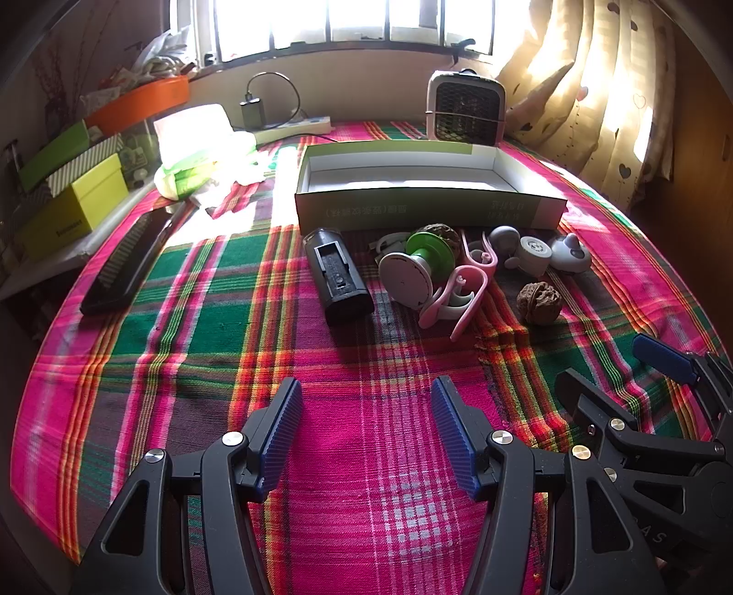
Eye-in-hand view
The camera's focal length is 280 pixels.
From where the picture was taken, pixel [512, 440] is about 2.8 in away.
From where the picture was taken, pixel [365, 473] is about 3.9 in away.
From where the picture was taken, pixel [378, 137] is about 16.8 in away.
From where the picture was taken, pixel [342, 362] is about 5.4 in away.
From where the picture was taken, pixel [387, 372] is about 5.2 in away.
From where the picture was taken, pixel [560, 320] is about 5.8 in away.
